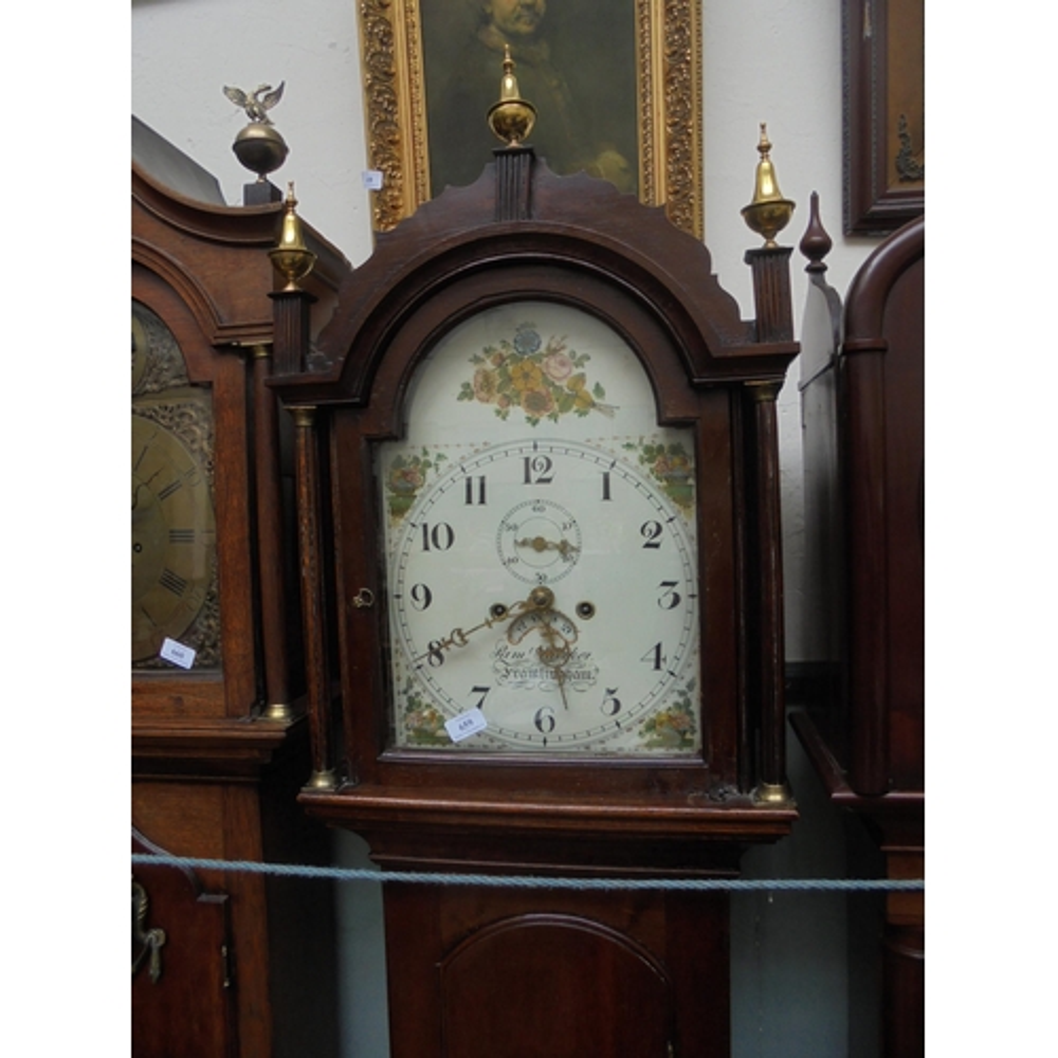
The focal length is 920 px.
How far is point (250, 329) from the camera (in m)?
0.936
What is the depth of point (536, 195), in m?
0.837
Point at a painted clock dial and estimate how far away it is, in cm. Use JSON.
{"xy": [540, 544], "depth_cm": 87.4}
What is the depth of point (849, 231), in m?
1.129
